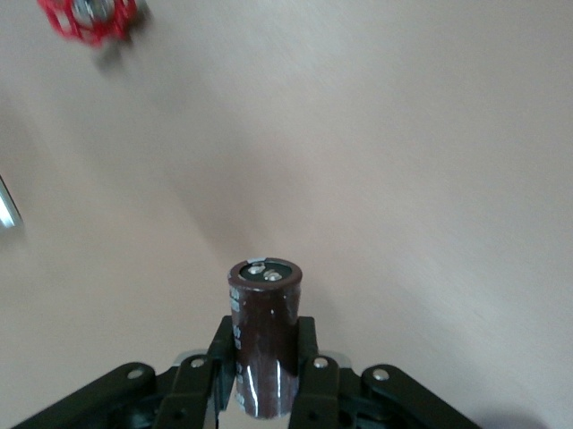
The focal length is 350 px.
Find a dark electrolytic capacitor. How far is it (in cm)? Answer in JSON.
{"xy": [265, 283], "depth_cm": 13.4}
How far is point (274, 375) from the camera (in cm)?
13.9
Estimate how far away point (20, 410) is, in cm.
28.9
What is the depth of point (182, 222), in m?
0.24
